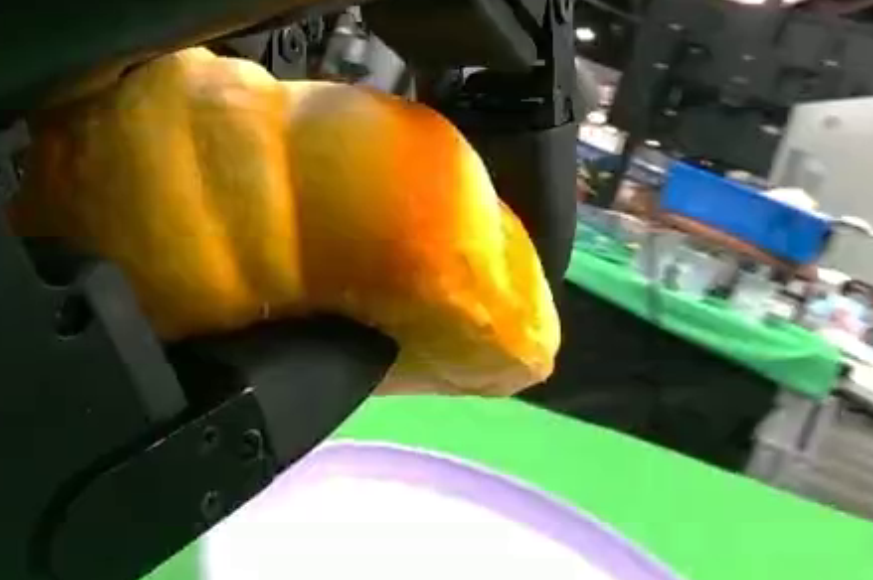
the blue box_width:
7.4 centimetres
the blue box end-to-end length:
23.8 centimetres
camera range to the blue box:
114.2 centimetres
